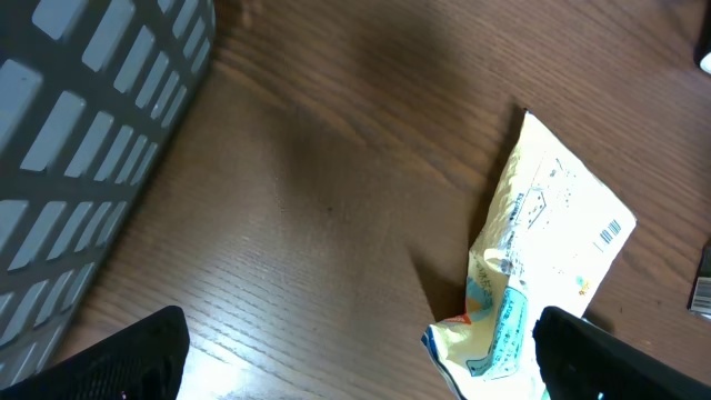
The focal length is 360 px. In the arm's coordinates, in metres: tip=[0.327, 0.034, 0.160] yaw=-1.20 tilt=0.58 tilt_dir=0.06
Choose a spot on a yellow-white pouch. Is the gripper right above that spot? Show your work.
Yellow-white pouch: pixel (559, 227)
Going straight down, the gripper lands at: (310, 267)
Offset right in the image ≈ 0.166 m
Offset up in the image ≈ 0.031 m
Image right, in the arm's axes = (cos(yaw), sin(yaw)) = (cos(-1.20), sin(-1.20)) = (0.362, -0.932)
Image up, in the arm's axes = (-sin(yaw), cos(yaw)) = (0.932, 0.362)
Move = offset right × image right + offset up × image up = 0.166 × (0.362, -0.932) + 0.031 × (0.932, 0.362) = (0.089, -0.143) m
New position = tip + move = (0.327, 0.034) + (0.089, -0.143) = (0.416, -0.109) m
Distance to move = √(0.089² + (-0.143)²) = 0.168 m
Lined up (within 0.02 m)? 0.168 ≥ 0.02, so no
